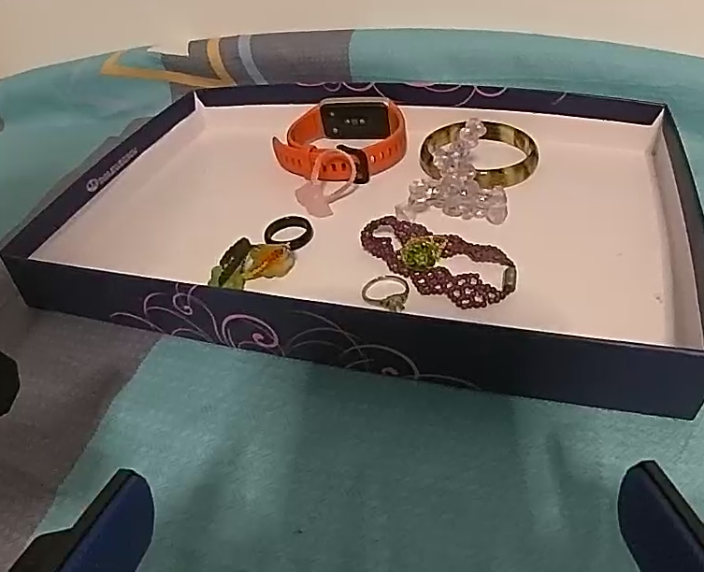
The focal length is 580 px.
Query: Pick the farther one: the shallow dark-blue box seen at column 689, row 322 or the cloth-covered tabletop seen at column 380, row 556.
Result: The shallow dark-blue box lies farther out.
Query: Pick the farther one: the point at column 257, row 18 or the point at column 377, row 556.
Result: The point at column 257, row 18 lies farther out.
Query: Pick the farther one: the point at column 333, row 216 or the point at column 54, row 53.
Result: The point at column 54, row 53 lies farther out.
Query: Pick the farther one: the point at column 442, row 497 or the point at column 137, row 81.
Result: The point at column 137, row 81 lies farther out.
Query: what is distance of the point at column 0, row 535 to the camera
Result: Maybe 158 millimetres.
